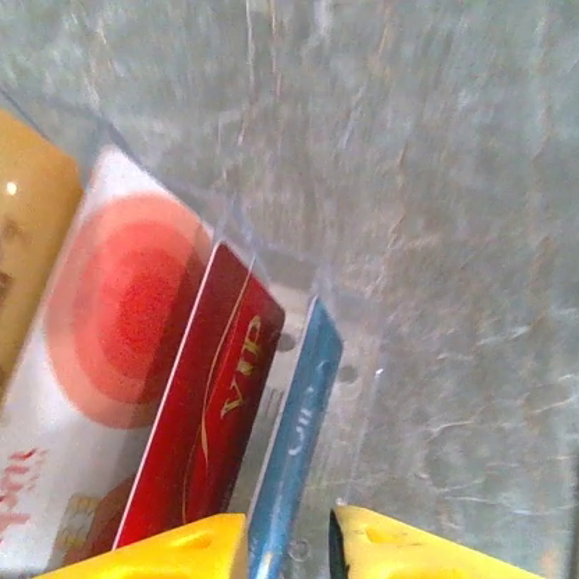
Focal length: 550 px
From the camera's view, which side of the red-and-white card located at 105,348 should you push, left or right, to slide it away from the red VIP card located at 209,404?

right

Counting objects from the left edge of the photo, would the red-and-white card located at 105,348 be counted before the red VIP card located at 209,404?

yes

